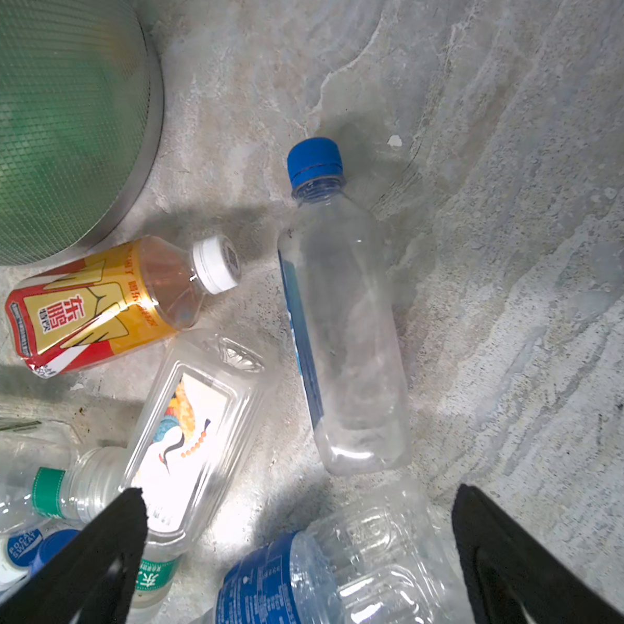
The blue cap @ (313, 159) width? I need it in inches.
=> I'd put it at 0.8 in.
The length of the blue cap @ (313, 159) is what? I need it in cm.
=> Approximately 2.9 cm.
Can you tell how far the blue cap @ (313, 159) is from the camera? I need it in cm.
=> About 18.7 cm.
